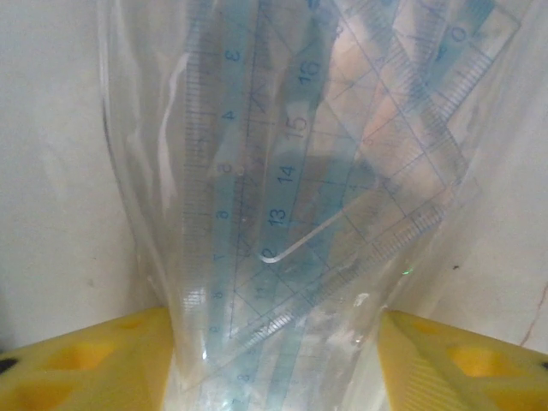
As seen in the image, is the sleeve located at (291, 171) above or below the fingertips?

above

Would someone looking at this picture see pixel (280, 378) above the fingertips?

no

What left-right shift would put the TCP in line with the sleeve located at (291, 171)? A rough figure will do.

3 millimeters right

